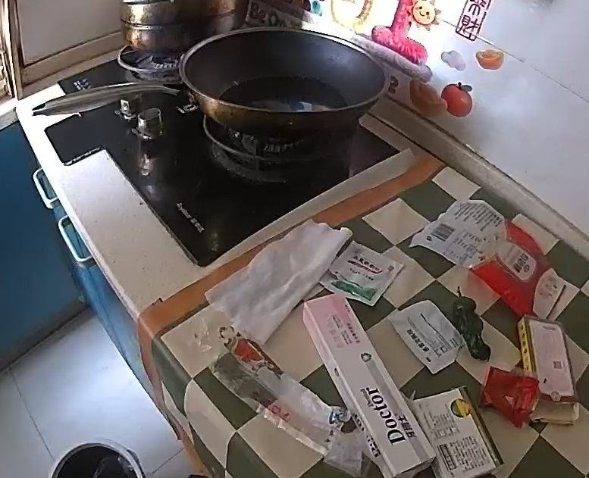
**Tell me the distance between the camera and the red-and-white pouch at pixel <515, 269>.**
That's 59.1 centimetres.

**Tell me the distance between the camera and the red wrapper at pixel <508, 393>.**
That's 45.1 centimetres.

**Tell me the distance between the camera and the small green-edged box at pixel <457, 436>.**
That's 40.3 centimetres.

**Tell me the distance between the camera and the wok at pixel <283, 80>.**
That's 79.8 centimetres.

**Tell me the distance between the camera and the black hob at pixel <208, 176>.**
That's 70.1 centimetres.

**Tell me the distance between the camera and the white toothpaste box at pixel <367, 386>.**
That's 43.1 centimetres.

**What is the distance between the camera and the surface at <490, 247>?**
Its depth is about 62.4 centimetres.

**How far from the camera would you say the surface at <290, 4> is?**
Maybe 96.2 centimetres.

